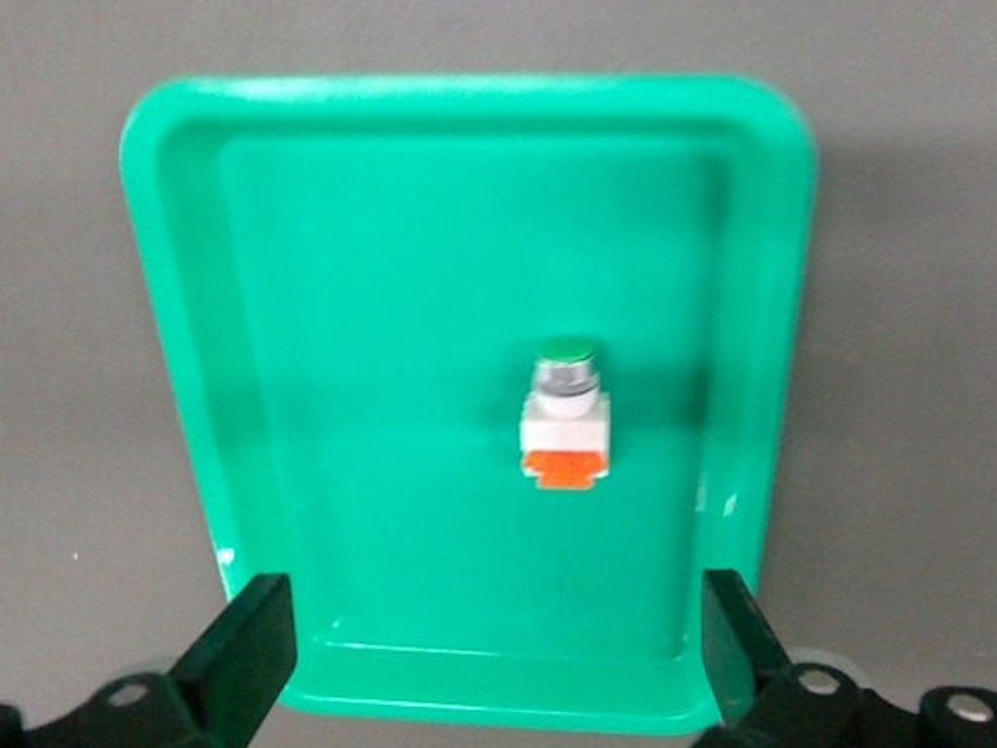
Query: distance left right from fingers to the green tray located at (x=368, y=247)?
Result: left: 6.7 cm
Query: What distance separates the green tray from the camera?
Result: approx. 30.5 cm
